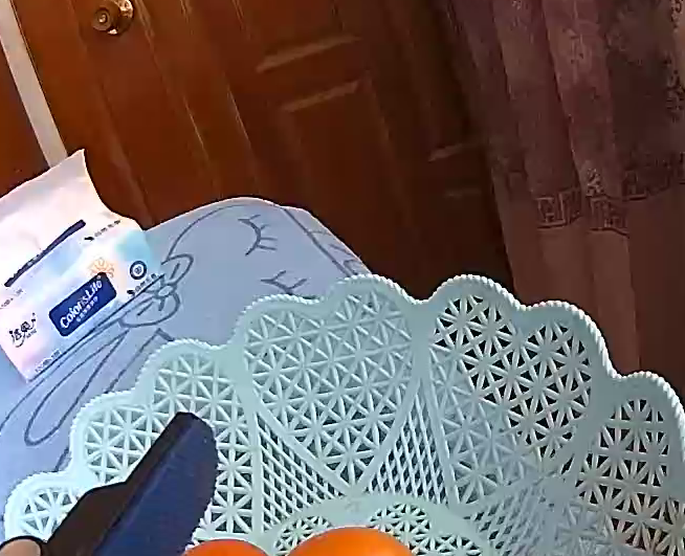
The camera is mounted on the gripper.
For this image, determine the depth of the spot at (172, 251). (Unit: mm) 458
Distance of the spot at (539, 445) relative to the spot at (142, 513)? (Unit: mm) 134
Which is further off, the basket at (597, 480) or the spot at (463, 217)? spot at (463, 217)
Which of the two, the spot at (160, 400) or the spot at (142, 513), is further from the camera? spot at (160, 400)
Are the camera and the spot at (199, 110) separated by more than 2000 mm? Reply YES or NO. NO
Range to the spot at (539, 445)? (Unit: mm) 187
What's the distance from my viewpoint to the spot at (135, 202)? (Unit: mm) 1207
